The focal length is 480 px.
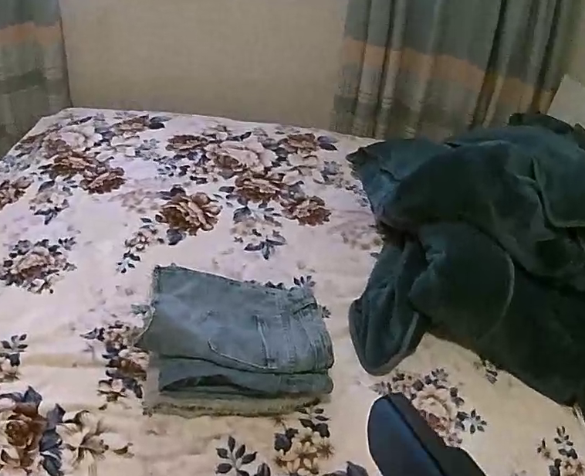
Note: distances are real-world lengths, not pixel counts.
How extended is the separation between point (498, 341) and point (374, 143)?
867 millimetres

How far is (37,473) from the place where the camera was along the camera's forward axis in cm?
62.9

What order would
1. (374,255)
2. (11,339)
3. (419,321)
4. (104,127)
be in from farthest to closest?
(104,127), (374,255), (419,321), (11,339)

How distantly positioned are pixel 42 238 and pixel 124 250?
229mm

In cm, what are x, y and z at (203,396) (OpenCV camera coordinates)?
(-14.5, 27.1, 76.6)

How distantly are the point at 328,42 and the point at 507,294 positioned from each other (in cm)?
127.4

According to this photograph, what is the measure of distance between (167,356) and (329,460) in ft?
1.141

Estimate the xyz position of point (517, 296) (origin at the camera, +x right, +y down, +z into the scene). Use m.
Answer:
(0.495, 0.116, 0.940)

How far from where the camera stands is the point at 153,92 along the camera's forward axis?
75.00 inches

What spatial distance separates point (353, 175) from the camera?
155.3 centimetres

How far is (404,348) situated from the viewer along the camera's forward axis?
38.25 inches

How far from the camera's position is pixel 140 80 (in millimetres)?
1879

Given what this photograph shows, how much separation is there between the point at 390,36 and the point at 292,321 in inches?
51.63

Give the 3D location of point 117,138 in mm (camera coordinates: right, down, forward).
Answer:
(-599, -354, 1550)

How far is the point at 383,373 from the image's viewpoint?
96.2 cm

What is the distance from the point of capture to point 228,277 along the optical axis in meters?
1.103

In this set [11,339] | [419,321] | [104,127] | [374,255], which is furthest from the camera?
[104,127]

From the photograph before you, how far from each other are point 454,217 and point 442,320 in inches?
8.71

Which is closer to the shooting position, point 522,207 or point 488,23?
point 522,207

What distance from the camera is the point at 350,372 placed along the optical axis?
951 mm

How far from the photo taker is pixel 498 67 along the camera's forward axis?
172.5 centimetres

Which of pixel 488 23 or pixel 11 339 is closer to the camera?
pixel 11 339

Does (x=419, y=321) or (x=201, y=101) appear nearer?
(x=419, y=321)
